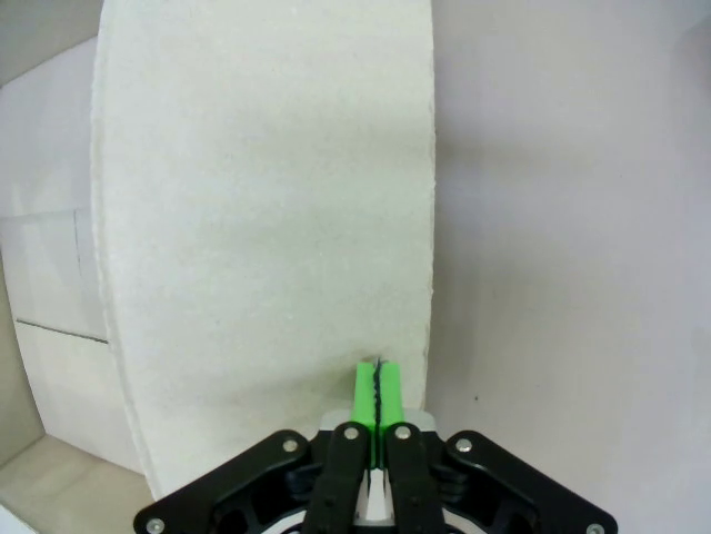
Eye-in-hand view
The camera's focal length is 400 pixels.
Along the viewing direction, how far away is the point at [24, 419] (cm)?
The depth is 27.1 cm.
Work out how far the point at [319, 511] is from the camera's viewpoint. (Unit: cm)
Close to 7.3 cm.
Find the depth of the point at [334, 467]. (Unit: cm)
The camera is 8.7 cm from the point at [334, 467].
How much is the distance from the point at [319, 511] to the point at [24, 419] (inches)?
~15.0 in
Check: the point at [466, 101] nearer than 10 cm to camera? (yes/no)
No.
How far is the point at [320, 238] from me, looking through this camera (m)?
Its depth is about 0.134 m.
